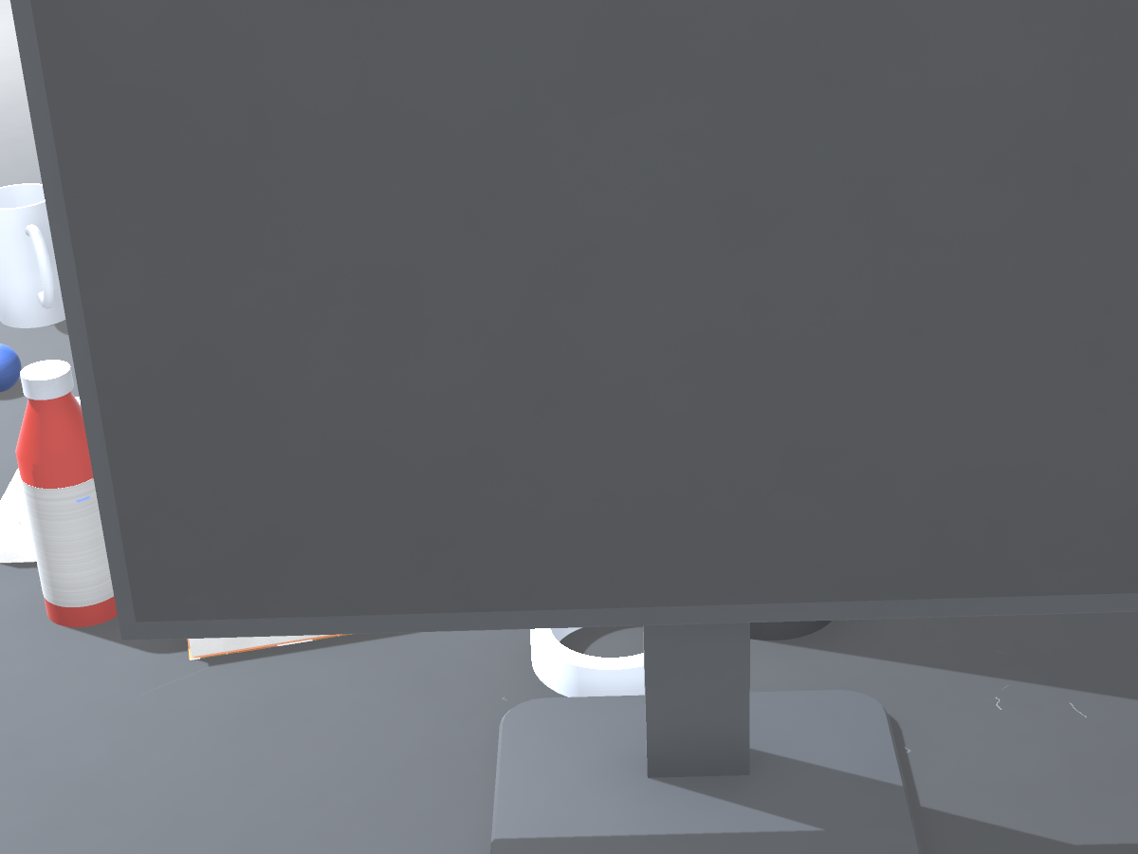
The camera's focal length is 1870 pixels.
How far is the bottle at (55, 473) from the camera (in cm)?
120.7
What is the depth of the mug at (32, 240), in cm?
164.9
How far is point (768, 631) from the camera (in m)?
1.140
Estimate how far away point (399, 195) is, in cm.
85.3
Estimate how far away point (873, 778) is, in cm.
100.2
